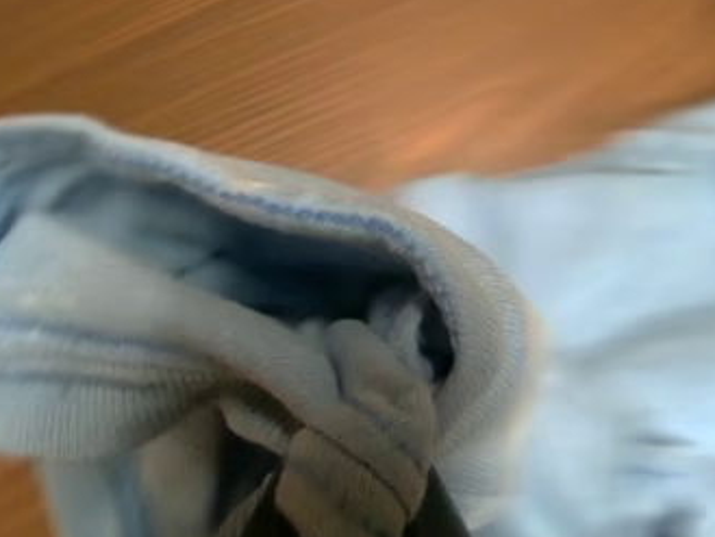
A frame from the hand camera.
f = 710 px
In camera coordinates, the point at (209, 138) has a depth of 12 inches.
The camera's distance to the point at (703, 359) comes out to 11 inches.
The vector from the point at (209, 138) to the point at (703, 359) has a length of 9 inches.
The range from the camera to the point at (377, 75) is 12 inches.
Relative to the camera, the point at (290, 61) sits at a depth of 12 inches.
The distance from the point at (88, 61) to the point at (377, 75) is 5 inches.
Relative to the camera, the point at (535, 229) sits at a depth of 11 inches.
